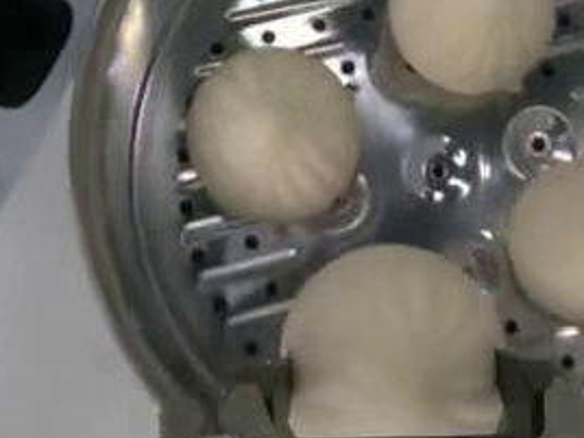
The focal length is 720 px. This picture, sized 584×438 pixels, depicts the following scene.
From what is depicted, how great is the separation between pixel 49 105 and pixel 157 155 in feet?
2.431

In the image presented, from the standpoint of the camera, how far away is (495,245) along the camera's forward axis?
0.333m

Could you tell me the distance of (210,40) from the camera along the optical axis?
34.4 cm

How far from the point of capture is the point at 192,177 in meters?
0.341

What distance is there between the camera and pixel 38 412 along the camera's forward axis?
482 mm

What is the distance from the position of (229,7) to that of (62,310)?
245 millimetres

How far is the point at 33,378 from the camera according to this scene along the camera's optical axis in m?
0.484

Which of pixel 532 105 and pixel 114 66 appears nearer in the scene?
pixel 114 66

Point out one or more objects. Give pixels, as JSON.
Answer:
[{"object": "baozi", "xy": [391, 330]}]

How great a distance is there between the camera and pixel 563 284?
28.2 centimetres

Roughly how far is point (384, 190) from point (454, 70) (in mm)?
66

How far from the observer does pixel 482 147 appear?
340 millimetres

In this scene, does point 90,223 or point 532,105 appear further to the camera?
point 532,105

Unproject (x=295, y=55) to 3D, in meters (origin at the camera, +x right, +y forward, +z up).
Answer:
(0.002, 0.308, 0.069)

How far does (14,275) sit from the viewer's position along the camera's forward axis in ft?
1.611

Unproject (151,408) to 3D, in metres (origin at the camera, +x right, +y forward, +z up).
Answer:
(-0.090, 0.480, -0.123)

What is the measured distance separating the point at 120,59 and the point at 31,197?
0.229 meters

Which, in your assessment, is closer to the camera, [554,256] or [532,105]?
[554,256]
